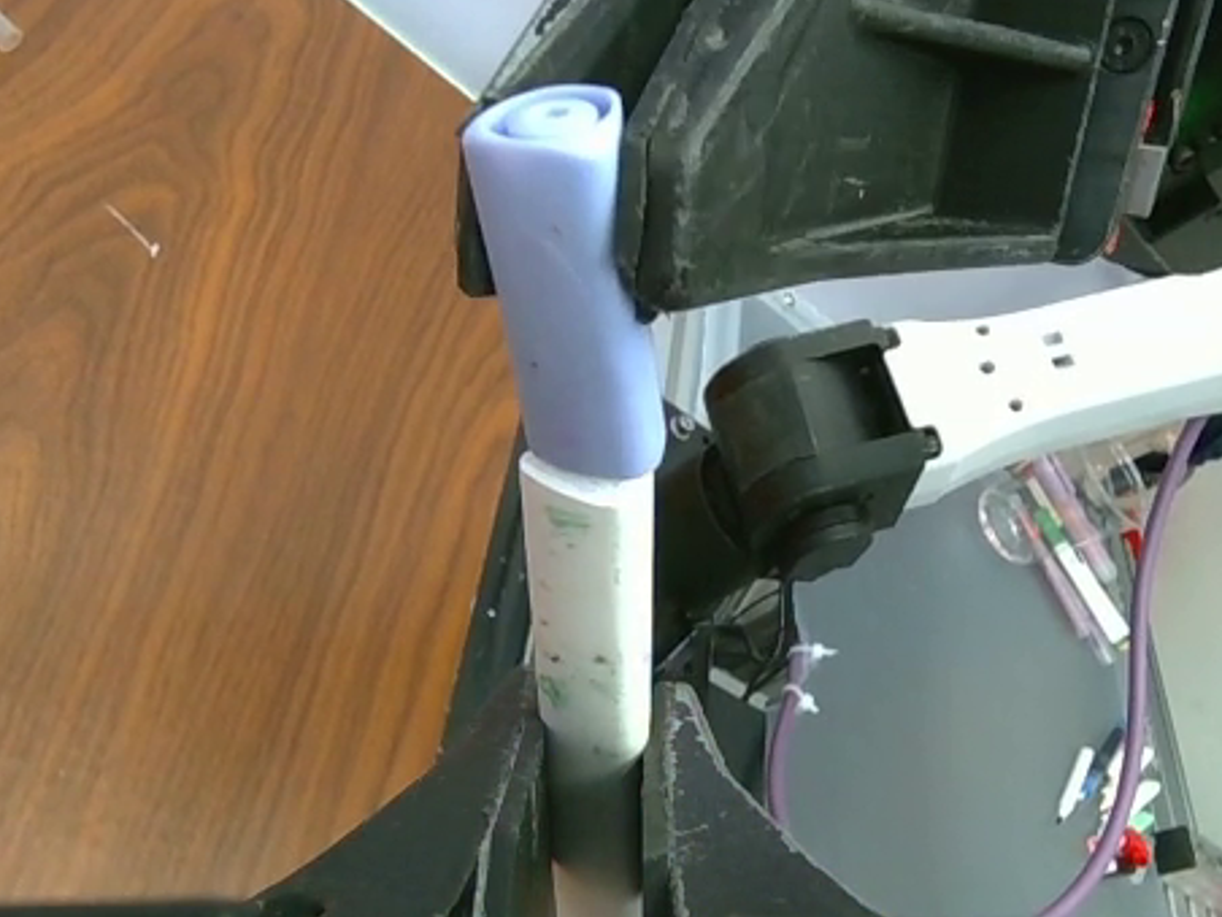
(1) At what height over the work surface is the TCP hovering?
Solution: The drop is 215 millimetres.
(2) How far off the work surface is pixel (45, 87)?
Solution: Its height is 0 millimetres.
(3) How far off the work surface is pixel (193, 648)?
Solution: It's 0 millimetres up.
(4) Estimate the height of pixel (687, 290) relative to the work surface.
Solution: Its height is 282 millimetres.
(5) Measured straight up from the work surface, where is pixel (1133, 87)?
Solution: Its height is 306 millimetres.
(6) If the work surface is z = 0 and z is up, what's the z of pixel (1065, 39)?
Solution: Its height is 303 millimetres.
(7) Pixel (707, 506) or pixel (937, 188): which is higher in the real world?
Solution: Pixel (937, 188) is higher.
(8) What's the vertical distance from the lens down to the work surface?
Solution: It's 323 millimetres up.
